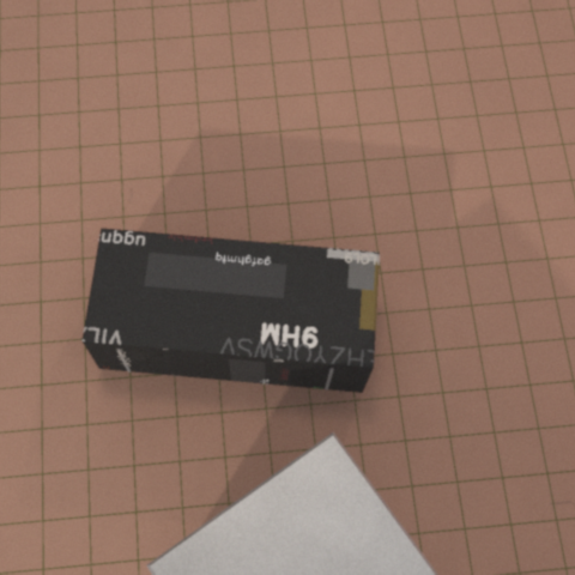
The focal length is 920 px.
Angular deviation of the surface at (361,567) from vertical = 90 deg
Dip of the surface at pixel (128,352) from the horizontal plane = 90 deg
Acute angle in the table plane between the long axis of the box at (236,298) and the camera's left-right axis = 5 deg
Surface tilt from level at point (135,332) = 0 deg
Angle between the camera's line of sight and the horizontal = 70 deg
